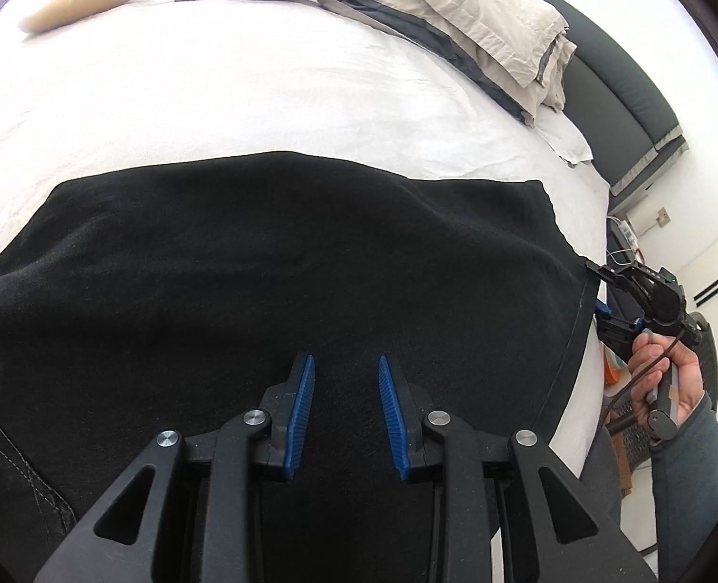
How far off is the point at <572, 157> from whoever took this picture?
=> ~0.751 meters.
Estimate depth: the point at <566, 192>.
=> ~0.489 meters.
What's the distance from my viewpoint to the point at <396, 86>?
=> ~0.341 meters.
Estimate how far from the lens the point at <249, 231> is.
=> ~0.142 meters.
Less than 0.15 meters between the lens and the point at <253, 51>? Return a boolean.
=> False
